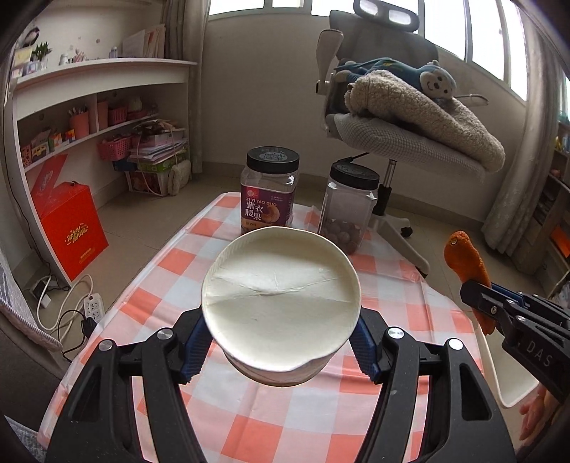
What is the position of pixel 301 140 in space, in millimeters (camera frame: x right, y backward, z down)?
(119, -1147, -534)

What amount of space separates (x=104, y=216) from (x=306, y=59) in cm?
137.0

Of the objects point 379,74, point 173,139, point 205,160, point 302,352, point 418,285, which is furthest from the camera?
point 205,160

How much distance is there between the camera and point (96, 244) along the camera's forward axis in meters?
0.665

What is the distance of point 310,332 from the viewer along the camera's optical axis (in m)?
0.079

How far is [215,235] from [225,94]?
103.2cm

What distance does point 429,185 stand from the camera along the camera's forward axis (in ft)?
3.611

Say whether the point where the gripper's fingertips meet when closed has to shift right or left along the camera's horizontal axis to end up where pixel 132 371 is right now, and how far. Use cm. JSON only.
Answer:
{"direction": "left", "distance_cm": 5.5}

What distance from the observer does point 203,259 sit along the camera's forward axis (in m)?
0.378

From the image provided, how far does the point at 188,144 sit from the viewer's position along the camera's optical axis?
3.786 feet

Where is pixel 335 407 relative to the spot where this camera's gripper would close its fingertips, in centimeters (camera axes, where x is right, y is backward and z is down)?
(6.4, -6.3, 16.7)

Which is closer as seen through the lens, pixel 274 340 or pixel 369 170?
pixel 274 340

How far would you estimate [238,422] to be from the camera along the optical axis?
0.173m

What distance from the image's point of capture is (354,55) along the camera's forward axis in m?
0.609

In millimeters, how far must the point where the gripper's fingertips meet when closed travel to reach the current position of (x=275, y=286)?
40

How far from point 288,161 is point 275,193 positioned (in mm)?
60

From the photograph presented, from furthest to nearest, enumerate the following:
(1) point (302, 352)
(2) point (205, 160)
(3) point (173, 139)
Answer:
(2) point (205, 160) → (3) point (173, 139) → (1) point (302, 352)

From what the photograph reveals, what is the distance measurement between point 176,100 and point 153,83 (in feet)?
0.997

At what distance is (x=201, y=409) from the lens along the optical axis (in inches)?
7.03

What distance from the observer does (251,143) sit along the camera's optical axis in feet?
3.944

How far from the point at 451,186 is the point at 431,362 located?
147.2cm

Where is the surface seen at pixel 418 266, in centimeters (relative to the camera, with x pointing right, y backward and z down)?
(51.7, -70.6, 11.4)

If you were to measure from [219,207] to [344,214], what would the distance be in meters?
0.298

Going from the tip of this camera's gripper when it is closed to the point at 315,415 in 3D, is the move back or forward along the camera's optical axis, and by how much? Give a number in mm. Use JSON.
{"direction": "forward", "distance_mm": 55}

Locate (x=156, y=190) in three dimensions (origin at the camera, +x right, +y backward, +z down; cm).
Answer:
(-71.2, -109.5, -26.0)

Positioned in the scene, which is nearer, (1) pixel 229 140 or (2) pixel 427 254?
(2) pixel 427 254
